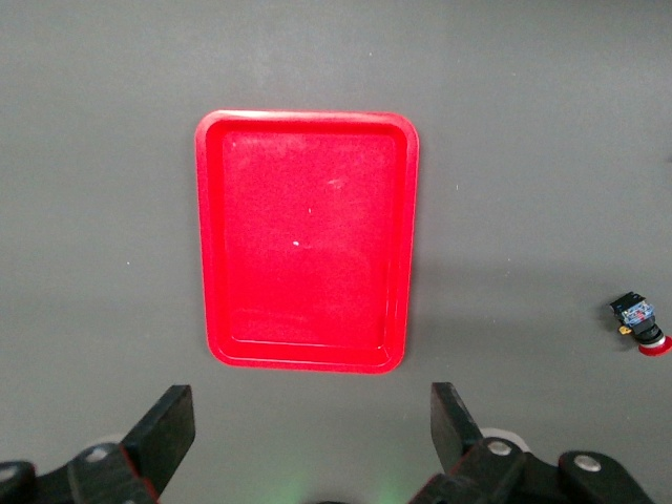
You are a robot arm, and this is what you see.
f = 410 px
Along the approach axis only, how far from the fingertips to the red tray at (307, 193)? 14.3 in.
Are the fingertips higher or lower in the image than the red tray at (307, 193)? Lower.
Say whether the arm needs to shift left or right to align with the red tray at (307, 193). Left.
